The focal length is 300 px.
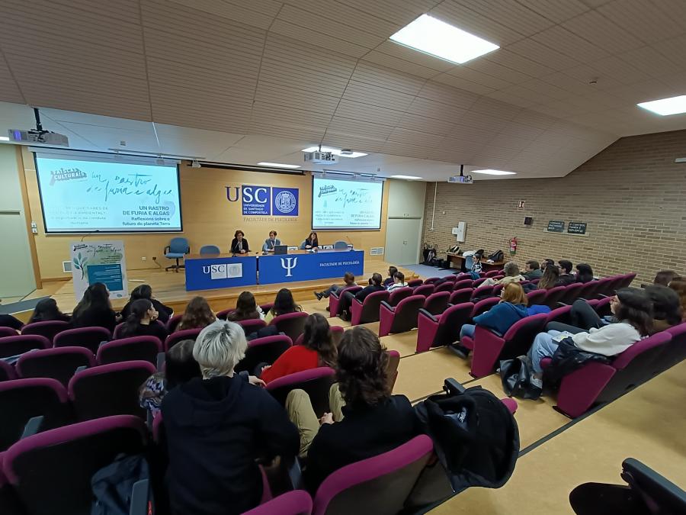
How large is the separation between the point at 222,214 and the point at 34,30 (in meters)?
5.99

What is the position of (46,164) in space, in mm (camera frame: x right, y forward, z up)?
(-6425, 6422, 2018)

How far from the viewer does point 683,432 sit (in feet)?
6.66

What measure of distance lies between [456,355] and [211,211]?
7.31m

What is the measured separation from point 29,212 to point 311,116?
22.5ft

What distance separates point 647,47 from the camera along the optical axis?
2.81 meters

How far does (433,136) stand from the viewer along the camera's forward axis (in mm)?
5047

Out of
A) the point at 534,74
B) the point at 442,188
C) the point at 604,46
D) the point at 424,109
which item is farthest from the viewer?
the point at 442,188

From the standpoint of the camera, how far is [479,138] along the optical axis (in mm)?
5355

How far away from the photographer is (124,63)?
115 inches

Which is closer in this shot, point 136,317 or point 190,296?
point 136,317

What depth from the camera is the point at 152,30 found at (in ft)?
8.72

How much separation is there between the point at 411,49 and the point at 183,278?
22.0ft

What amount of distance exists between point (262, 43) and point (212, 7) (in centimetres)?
55

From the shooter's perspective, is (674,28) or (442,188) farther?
(442,188)

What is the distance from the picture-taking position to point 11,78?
2863mm

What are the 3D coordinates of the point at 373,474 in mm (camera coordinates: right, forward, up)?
(103, 987, -722)

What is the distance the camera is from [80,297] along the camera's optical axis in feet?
16.5

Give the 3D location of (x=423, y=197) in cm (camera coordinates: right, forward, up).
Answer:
(323, 1188, 242)

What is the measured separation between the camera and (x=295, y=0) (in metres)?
2.36

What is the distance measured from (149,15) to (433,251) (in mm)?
10589

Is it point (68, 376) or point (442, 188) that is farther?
point (442, 188)

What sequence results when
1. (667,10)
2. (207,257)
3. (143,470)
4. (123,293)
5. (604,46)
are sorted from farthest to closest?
(207,257) > (123,293) > (604,46) > (667,10) > (143,470)
